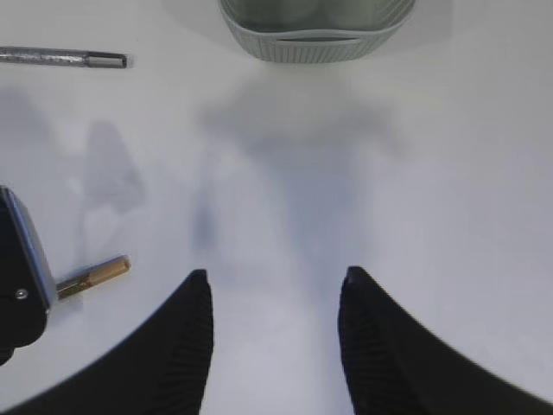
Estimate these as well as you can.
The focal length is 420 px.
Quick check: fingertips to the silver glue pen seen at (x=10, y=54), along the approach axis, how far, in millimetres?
309
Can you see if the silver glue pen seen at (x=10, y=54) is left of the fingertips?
yep
